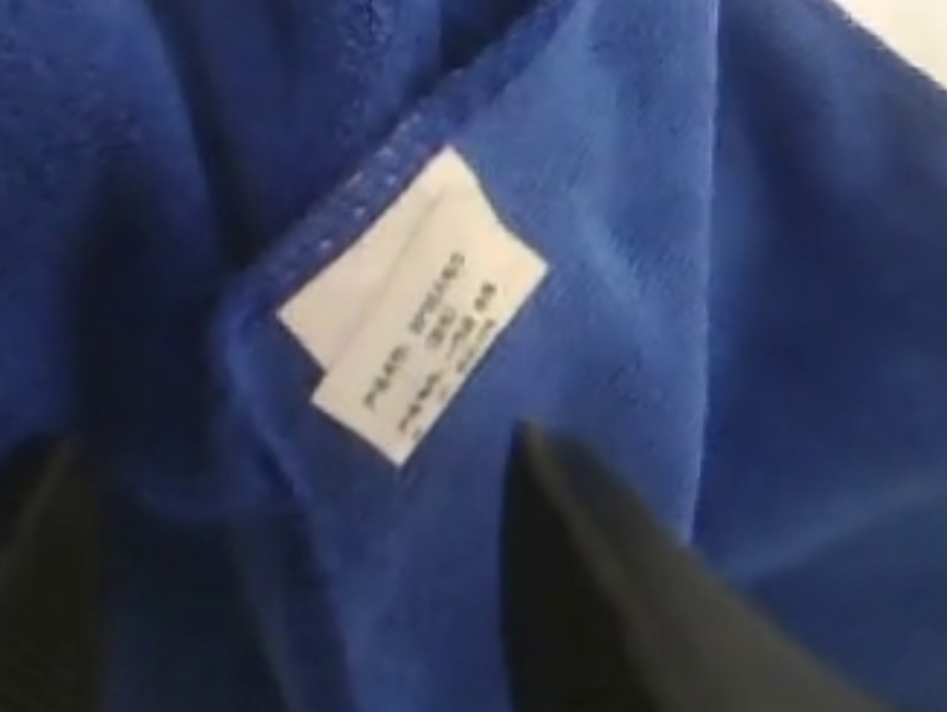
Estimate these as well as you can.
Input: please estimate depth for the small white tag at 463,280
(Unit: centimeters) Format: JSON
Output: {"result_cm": 15.0}
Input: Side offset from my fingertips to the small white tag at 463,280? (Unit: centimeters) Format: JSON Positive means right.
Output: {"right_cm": 1.8}
